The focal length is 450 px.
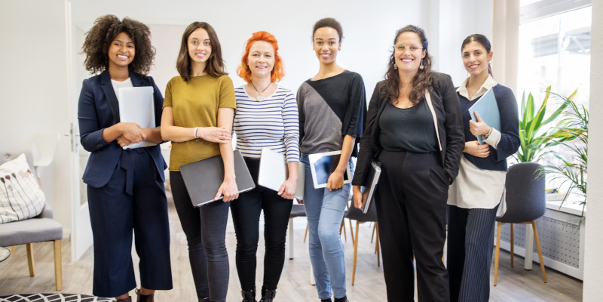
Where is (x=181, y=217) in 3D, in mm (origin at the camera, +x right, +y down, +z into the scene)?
(-564, 309, 2092)

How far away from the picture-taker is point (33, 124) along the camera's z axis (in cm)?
426

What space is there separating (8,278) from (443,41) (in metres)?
4.40

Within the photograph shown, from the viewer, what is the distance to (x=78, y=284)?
3.00m

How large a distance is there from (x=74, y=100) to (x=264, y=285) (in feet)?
7.61

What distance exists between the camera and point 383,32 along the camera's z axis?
16.1 feet

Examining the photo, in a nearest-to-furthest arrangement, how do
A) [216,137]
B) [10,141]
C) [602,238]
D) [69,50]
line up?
[602,238] < [216,137] < [69,50] < [10,141]

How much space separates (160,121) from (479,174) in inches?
63.5

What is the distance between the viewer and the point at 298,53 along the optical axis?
4.73 metres

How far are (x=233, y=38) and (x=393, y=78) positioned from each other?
289 centimetres

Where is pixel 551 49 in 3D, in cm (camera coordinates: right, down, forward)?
(220, -89, 393)

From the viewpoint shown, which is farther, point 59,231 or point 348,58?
point 348,58

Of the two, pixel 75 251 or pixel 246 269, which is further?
pixel 75 251

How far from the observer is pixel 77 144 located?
357cm

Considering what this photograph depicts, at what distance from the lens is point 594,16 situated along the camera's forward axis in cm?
111

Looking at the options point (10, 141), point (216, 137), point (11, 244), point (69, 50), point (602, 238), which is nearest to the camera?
point (602, 238)

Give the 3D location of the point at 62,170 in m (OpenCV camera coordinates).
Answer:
(-2.33, 0.19, 4.34)

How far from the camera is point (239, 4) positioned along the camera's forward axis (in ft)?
15.1

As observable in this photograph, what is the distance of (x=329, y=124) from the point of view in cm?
222

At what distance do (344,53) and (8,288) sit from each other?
11.9 ft

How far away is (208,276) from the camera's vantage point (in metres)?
2.05

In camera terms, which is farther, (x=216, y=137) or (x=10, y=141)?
(x=10, y=141)

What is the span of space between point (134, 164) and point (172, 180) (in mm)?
260
